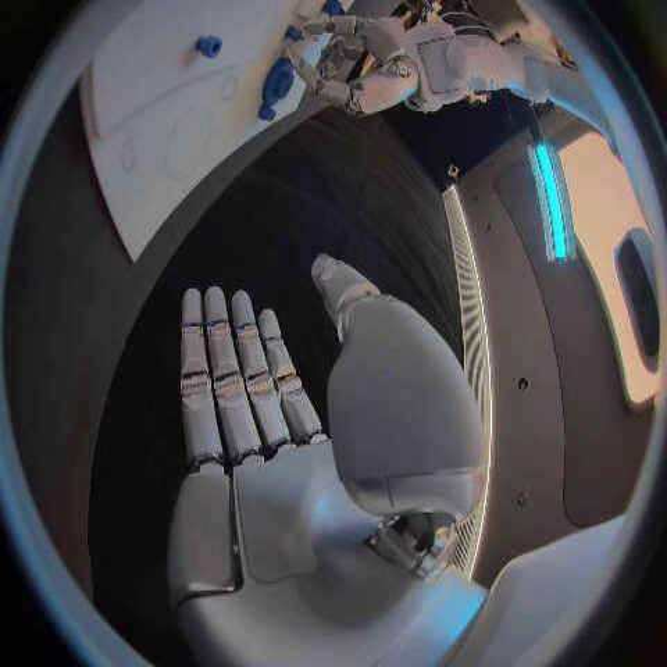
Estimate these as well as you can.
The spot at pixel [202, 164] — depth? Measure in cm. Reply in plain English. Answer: Relative to the camera, the spot at pixel [202, 164] sits at a depth of 15.5 centimetres.
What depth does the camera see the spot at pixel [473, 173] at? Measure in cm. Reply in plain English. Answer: From the lens, the spot at pixel [473, 173] is about 184.6 centimetres away.
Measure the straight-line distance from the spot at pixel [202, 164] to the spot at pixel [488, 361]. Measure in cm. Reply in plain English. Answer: Straight-line distance, the spot at pixel [202, 164] to the spot at pixel [488, 361]: 199.5 centimetres.
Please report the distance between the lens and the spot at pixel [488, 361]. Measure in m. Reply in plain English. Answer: The spot at pixel [488, 361] appears at a camera distance of 1.319 metres.
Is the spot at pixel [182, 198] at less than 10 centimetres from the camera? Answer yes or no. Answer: No.
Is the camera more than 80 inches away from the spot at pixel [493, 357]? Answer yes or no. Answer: No.
